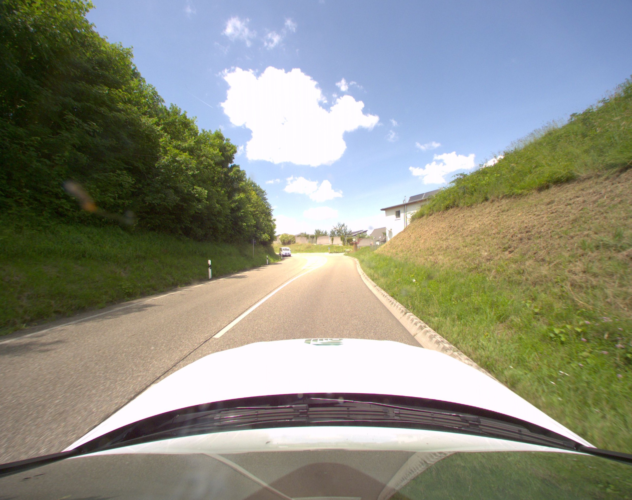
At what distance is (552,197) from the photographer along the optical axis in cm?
678

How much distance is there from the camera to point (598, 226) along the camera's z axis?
4.52 metres

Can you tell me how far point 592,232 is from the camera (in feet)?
14.8

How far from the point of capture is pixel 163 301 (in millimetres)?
7146

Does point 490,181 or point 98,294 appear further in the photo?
point 490,181

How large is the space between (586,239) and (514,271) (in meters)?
1.22

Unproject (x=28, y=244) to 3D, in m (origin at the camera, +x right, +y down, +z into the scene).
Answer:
(-8.33, -0.10, 6.74)

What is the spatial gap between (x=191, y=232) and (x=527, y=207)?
18.2 metres

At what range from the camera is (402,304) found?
5.77 m

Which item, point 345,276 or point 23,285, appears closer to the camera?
point 23,285

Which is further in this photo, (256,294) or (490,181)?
(490,181)

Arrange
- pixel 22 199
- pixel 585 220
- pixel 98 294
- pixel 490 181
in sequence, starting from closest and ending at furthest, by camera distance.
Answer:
pixel 585 220 < pixel 98 294 < pixel 22 199 < pixel 490 181

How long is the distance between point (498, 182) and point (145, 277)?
1536 cm

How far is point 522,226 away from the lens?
21.5 ft

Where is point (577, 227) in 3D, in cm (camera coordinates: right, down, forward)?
(532, -42, 489)

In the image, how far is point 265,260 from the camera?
29.5 metres

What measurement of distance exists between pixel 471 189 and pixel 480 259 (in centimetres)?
757

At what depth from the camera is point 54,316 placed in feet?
19.1

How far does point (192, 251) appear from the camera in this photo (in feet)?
50.5

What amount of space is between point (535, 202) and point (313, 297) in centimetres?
741

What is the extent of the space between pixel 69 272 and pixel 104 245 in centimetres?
252

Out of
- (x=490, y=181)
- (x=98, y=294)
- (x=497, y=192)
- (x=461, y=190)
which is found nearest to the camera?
(x=98, y=294)

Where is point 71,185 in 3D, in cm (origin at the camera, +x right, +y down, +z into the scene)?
(-989, -247, 938)
